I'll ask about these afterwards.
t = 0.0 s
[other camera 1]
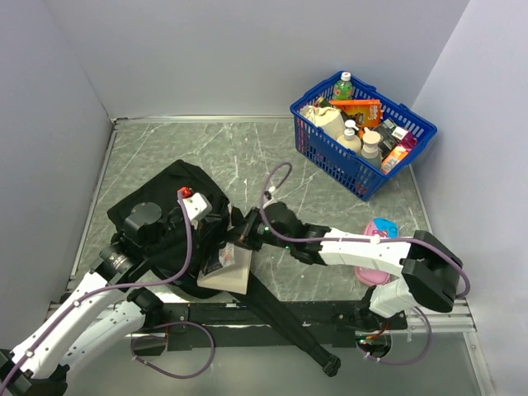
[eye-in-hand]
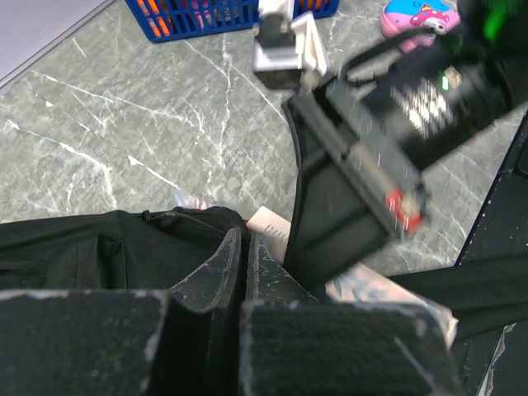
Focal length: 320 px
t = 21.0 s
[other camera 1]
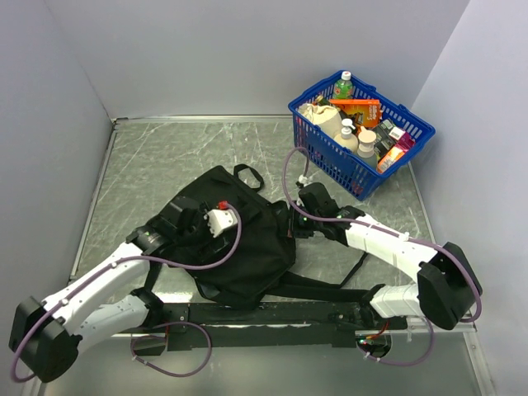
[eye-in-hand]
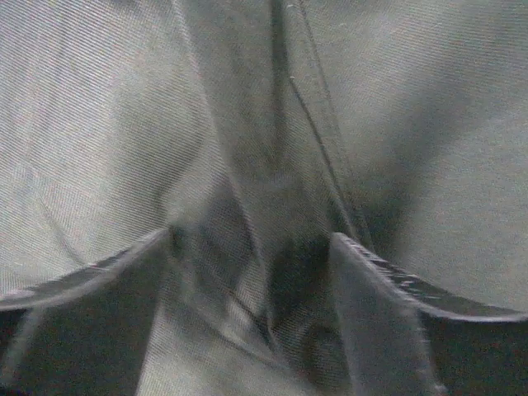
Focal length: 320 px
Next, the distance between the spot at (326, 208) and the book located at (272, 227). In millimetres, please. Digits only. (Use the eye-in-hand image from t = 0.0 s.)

208

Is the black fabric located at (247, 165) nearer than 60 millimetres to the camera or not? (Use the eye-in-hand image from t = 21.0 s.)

no

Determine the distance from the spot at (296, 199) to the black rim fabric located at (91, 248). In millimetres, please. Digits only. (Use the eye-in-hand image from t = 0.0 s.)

272

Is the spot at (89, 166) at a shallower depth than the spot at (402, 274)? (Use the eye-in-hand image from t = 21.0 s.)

no

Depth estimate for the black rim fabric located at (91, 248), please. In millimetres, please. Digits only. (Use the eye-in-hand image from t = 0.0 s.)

356

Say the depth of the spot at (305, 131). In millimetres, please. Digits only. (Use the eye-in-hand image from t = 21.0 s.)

149

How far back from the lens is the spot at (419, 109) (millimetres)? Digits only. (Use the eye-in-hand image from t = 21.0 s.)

148

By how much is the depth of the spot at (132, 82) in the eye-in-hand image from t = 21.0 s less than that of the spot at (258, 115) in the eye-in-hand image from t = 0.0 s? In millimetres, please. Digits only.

326

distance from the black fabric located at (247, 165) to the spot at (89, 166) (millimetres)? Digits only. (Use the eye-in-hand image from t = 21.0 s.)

77

